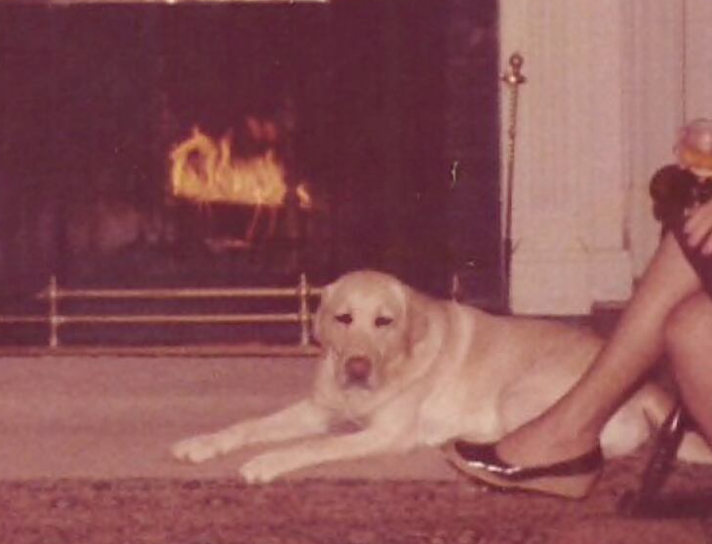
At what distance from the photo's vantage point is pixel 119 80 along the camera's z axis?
16.5 ft

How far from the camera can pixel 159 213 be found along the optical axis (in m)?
5.14

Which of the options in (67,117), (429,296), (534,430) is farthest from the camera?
(67,117)

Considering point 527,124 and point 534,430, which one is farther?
point 527,124

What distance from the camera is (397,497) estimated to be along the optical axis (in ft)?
12.6

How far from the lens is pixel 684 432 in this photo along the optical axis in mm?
3653

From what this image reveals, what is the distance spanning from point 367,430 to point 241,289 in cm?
120

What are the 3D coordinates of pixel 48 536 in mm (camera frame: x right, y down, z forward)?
(-568, 488, 3683)

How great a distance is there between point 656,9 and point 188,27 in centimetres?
120

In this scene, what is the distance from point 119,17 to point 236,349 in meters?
0.91

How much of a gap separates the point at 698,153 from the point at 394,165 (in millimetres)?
1651

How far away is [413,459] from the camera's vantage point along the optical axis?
4055 mm

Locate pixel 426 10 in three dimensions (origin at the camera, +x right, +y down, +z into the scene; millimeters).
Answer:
(179, -665, 4940)

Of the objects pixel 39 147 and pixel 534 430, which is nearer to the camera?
pixel 534 430

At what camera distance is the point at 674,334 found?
132 inches

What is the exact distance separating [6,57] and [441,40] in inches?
44.2

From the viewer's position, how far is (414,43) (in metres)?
4.95

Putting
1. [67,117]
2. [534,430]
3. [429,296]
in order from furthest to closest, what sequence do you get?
[67,117], [429,296], [534,430]

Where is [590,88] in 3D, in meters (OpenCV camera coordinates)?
(0.60, -0.47, 4.98)

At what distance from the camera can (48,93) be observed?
5.05 metres

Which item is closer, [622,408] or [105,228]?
[622,408]

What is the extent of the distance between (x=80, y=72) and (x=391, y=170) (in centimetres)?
84

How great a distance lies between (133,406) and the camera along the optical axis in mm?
4486
